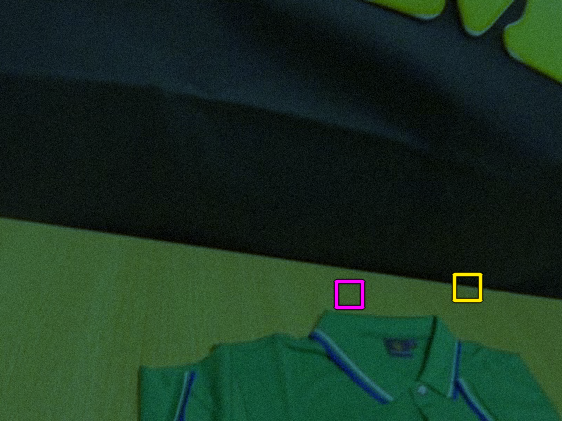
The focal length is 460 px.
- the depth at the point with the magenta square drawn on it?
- 47.0 centimetres
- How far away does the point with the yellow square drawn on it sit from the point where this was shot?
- 57.3 centimetres
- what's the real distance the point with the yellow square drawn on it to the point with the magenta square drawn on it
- 21.4 centimetres
